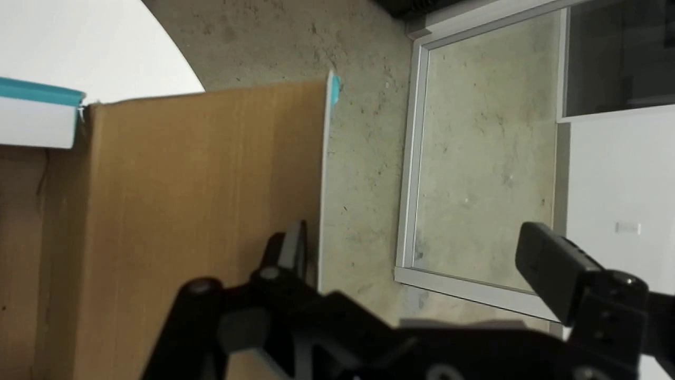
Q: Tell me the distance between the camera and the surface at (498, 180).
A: 229 cm.
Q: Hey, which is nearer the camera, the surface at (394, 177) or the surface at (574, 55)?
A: The surface at (394, 177).
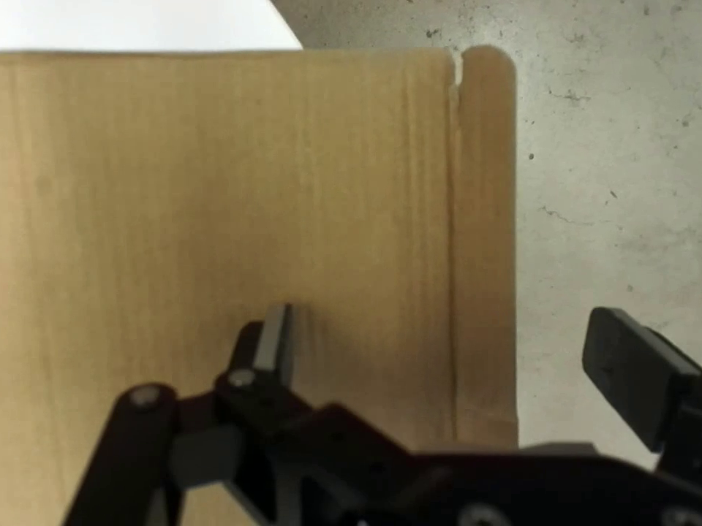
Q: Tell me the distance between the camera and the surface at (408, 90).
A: 16 cm.
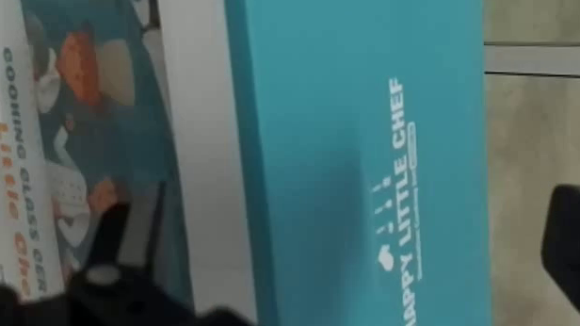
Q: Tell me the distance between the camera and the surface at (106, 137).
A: 20 cm.
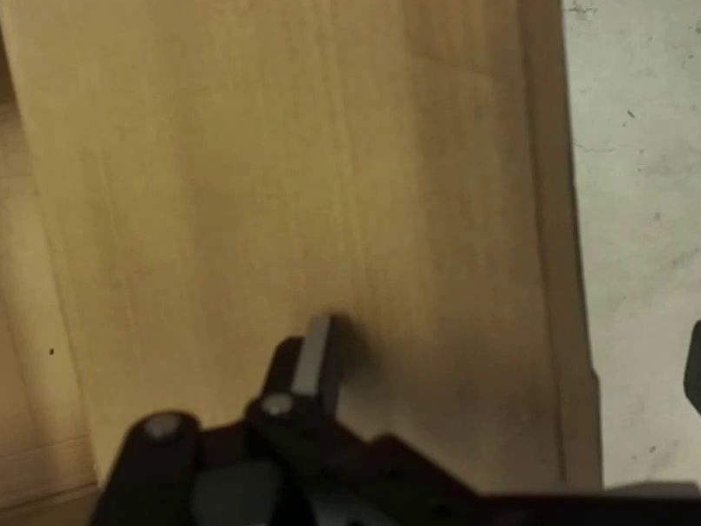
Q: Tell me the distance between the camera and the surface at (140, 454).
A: 10 cm.
